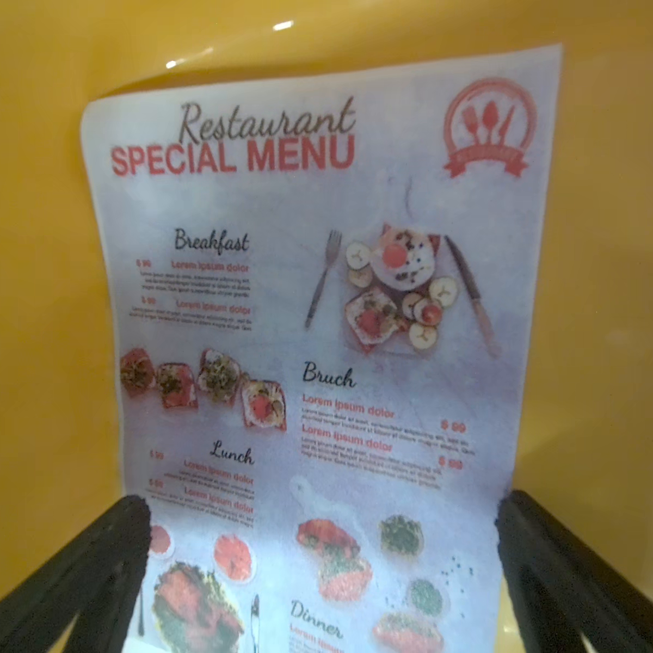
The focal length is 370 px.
Estimate how far the paper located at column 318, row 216 sits to the left or right of the gripper tips.
=> Close to 0.2 cm to the left.
How far is the paper in front of your fingers, counting only the direction they point?
=> The paper: 4.1 cm.
